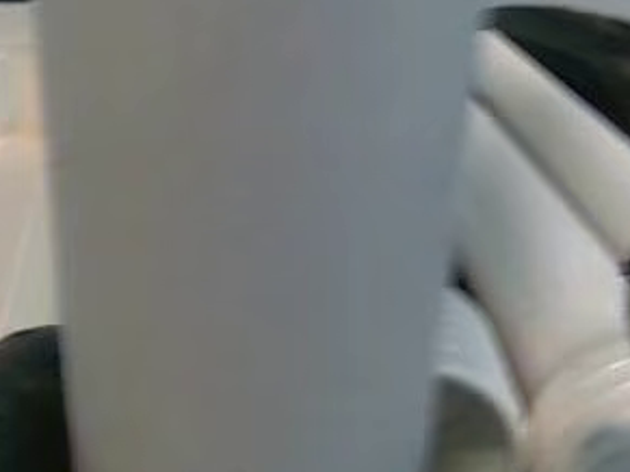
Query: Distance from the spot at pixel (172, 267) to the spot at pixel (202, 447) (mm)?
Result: 16 mm
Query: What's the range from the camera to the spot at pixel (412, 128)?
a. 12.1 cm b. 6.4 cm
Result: b
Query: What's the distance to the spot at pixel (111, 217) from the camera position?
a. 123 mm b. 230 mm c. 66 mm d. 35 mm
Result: c
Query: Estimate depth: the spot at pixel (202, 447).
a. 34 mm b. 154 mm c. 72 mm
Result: c
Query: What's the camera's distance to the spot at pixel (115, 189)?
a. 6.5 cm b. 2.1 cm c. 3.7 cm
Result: a
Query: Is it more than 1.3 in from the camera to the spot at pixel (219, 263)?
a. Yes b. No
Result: a
